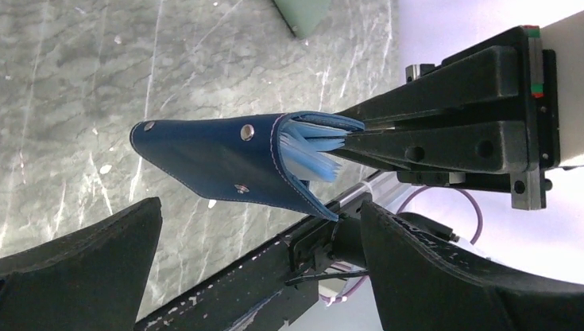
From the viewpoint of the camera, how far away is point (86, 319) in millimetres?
87

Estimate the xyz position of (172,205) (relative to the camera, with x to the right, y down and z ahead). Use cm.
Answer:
(-10.4, 3.5, 29.4)

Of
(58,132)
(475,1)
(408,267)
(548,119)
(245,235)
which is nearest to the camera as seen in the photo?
(408,267)

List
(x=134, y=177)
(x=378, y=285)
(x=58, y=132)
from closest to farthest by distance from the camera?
(x=378, y=285), (x=58, y=132), (x=134, y=177)

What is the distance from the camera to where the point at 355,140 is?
0.19 meters

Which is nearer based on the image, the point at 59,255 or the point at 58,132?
the point at 59,255

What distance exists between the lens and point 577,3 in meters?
0.48

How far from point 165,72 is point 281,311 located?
0.31m

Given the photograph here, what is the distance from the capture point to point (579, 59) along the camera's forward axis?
0.458ft

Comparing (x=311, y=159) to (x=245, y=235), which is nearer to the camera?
(x=311, y=159)

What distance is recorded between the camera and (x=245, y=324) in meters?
0.38

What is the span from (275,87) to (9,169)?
0.25m

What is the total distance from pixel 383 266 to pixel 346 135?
0.290 feet

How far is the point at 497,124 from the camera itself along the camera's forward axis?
143 mm

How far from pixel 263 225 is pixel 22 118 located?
24.8 centimetres

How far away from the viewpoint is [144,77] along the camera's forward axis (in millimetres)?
261

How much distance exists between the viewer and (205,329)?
339 millimetres

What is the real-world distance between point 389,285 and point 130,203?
0.22 meters

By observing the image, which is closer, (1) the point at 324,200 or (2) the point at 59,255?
(2) the point at 59,255

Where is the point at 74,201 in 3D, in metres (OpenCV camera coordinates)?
(-0.153, 0.025, 0.232)

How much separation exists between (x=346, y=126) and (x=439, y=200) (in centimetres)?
58.2

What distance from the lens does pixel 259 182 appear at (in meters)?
0.15

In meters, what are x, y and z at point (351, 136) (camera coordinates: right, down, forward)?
(0.033, -0.016, 0.191)
